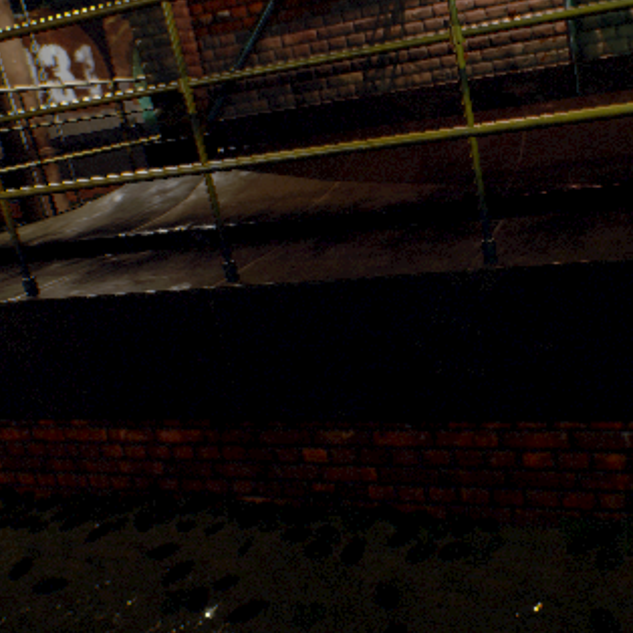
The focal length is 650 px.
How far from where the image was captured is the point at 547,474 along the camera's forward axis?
112 inches

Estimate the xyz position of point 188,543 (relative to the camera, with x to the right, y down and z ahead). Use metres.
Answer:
(-0.65, 1.21, 4.02)

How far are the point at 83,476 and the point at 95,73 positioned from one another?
22.5 meters

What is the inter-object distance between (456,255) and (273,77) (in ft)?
9.80

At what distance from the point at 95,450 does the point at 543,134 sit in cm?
325

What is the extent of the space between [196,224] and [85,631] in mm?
2647

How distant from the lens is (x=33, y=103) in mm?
16366

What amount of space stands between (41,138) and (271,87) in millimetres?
13266

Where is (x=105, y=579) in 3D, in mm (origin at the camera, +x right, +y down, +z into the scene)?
(-1187, 1507, 4456)

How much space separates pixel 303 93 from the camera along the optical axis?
198 inches

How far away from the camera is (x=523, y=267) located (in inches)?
96.6

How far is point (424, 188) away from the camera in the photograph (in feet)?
12.4

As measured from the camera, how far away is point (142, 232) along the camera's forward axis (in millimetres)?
4391

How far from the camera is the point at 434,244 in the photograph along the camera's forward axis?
9.93 feet

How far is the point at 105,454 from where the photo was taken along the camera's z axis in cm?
403

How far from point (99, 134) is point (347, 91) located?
2082 cm

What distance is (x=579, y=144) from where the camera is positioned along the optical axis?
364 centimetres

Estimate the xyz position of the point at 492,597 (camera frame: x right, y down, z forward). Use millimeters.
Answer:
(879, 1326, 3251)
